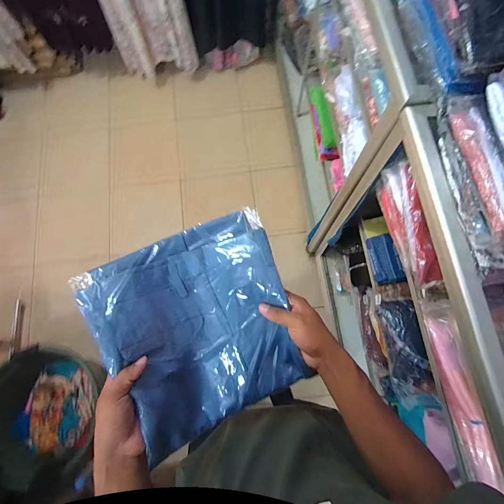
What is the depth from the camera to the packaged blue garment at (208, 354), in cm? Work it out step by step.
Edge pixels: (159, 240), (234, 412)
True span parallel to the image plane ≈ 28.5 cm
Apparent span = sqrt((234 - 159)^2 + (412 - 240)^2) = 188 px
Focal length ≈ 300 px
Distance from the camera = focal length * true span / apparent span = 300 * 28.5 / 188 = 45.5 cm
